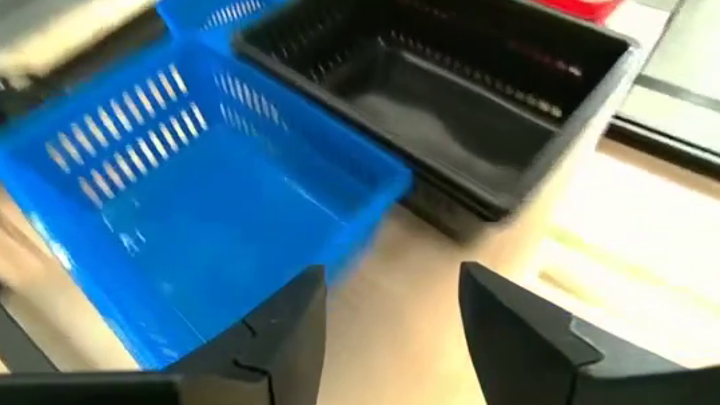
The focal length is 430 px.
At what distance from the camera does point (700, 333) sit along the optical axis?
0.322 meters

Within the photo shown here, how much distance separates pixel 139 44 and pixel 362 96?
1.298 feet

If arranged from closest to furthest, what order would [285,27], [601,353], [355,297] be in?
[601,353], [355,297], [285,27]

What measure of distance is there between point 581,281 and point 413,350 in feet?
0.761

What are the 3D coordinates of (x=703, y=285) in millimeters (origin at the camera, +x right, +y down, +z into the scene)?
(272, 65, 343)

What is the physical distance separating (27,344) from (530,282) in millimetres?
412

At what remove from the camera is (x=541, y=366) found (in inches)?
2.68

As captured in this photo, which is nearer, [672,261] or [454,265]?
[454,265]

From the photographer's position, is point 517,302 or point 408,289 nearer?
point 517,302

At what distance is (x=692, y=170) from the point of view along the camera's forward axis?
404mm

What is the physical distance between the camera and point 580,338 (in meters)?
0.068

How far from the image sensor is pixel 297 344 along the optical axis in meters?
0.071

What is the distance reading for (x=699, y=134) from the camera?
41.8 cm

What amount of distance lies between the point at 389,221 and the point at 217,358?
0.159 meters

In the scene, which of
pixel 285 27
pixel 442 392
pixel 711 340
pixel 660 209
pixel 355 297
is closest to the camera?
pixel 442 392

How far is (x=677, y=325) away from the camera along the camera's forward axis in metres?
0.326

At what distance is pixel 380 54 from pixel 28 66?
0.464m

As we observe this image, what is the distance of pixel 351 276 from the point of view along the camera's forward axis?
201 millimetres

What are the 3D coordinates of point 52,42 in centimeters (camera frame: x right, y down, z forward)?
(-38.4, -20.0, 54.2)

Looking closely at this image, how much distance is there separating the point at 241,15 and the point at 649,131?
0.488 m

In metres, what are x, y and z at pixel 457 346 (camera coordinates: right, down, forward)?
(0.040, 0.060, 0.180)

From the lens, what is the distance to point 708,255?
0.357 metres

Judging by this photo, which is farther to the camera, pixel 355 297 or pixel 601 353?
pixel 355 297
